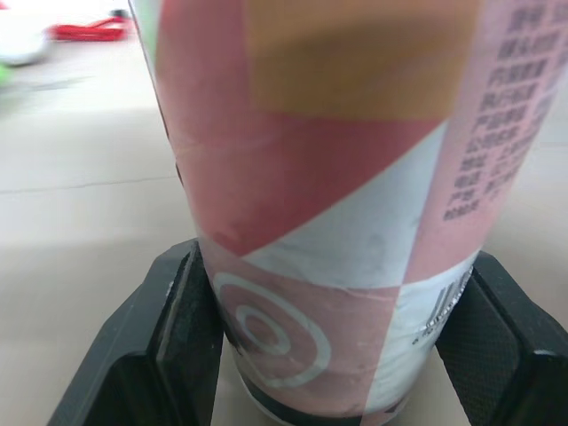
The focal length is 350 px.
Give me the range from the camera to the spot at column 211, row 252. No need to be exact.
=> 6 cm, roughly.
Please compute the straight-line distance between the spot at column 417, row 371 and the spot at column 234, row 343. No need to be exact.
=> That's roughly 4 cm.
Distance of the spot at column 365, row 38 from camera < 9 cm? Return a boolean.
=> true
What's the depth of the spot at column 233, row 301 in this frame? No need to be exact.
=> The camera is 6 cm from the spot at column 233, row 301.
how far between the spot at column 211, row 252 and the spot at column 365, row 38
No need to be exact.
=> Estimated: 4 cm.
